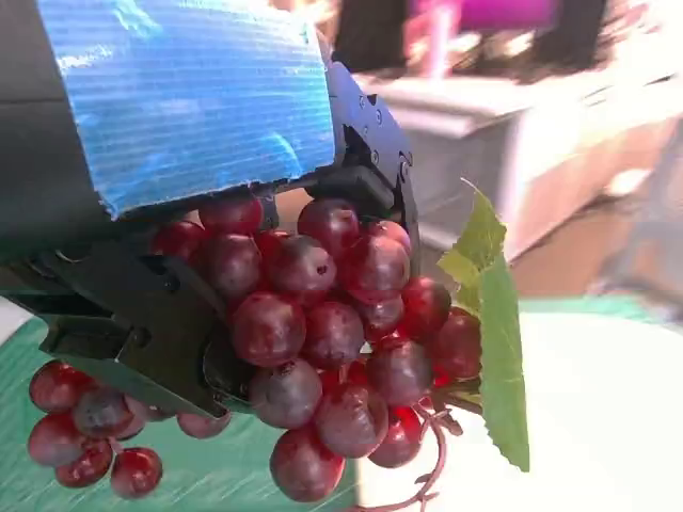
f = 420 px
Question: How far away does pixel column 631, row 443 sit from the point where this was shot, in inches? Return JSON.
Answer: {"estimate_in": 10.3}

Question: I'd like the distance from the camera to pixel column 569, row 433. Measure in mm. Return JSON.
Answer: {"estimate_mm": 268}

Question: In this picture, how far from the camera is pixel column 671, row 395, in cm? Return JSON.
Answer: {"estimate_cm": 27.7}

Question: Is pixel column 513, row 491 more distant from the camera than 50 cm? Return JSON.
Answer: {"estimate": false}

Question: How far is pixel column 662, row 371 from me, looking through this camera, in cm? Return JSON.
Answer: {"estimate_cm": 28.5}

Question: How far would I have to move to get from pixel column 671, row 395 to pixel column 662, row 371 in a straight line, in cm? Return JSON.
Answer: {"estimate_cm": 1.6}

